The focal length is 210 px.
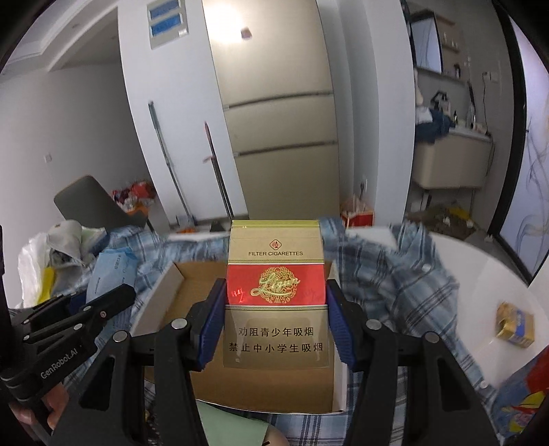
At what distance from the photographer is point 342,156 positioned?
4.830 feet

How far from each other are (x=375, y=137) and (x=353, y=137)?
1.318 ft

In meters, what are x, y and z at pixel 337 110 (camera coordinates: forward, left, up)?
(1.276, -0.449, 0.835)

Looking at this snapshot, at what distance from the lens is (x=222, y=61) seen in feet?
2.319

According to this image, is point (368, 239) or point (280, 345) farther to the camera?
point (368, 239)

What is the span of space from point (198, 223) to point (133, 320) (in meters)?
1.680

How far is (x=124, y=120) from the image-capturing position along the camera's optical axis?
2306mm

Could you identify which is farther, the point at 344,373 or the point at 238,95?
the point at 238,95

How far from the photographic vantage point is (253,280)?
0.361 feet

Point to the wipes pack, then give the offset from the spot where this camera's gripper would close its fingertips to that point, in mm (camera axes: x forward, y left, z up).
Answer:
[110, 271], offset (188, 323, -47)

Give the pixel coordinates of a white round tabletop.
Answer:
(480, 271)

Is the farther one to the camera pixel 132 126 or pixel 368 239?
pixel 132 126

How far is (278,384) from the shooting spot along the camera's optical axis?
17.4cm

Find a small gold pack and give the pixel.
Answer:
(515, 324)

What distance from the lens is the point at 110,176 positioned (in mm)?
2265

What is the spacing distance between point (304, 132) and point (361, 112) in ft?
1.780

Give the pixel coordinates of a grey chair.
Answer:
[89, 202]

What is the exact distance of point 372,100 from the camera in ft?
2.965

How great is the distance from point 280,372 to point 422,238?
288 mm

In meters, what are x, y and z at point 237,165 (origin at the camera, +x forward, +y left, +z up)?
(1.020, 0.181, 0.322)

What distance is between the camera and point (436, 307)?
0.169 m
